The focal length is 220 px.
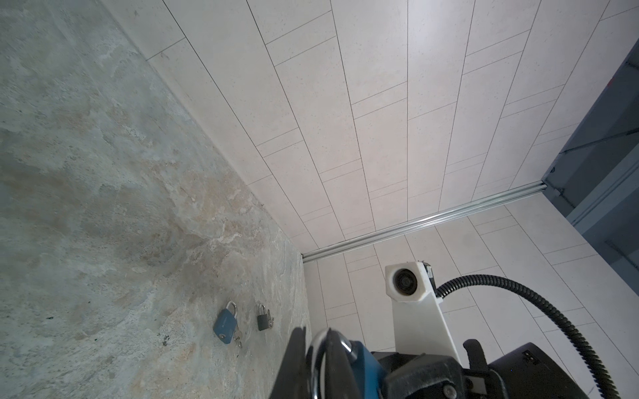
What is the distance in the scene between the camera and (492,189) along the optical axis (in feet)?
2.713

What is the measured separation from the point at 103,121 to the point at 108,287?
19.1 centimetres

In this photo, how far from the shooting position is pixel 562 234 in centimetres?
73.9

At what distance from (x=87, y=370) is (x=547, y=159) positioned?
116.0cm

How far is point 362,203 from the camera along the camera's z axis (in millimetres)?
800

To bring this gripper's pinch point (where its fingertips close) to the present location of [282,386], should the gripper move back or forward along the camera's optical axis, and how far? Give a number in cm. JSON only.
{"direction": "back", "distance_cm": 3.1}

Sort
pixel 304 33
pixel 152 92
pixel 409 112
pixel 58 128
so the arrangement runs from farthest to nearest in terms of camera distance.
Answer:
pixel 409 112 > pixel 304 33 > pixel 152 92 > pixel 58 128

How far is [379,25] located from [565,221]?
885mm

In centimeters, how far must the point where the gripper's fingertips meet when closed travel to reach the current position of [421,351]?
14.9

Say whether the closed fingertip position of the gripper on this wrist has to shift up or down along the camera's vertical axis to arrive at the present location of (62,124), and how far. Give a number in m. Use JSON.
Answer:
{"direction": "up", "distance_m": 0.138}

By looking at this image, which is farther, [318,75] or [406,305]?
[318,75]

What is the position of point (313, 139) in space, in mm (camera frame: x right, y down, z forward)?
(13, -179, 584)

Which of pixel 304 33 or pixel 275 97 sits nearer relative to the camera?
pixel 304 33

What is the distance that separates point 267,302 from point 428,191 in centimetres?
64.5

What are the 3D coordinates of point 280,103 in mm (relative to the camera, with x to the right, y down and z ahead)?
(-63, -231, 504)

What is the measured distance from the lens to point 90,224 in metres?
0.230

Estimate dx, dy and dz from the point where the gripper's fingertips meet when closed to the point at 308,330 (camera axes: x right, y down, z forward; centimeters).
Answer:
(0.2, 32.3, 66.4)

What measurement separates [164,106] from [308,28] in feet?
0.955

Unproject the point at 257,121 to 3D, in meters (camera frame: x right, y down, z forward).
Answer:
(-0.121, -0.202, 0.527)

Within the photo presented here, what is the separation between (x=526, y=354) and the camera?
0.196 metres

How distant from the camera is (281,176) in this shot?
660 mm

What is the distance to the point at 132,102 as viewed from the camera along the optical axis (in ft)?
1.081

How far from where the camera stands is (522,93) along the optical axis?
0.545 m

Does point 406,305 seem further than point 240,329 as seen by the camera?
No

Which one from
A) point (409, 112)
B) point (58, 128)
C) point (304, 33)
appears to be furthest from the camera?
point (409, 112)

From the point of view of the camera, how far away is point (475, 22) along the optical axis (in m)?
0.427

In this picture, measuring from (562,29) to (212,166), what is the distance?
759 mm
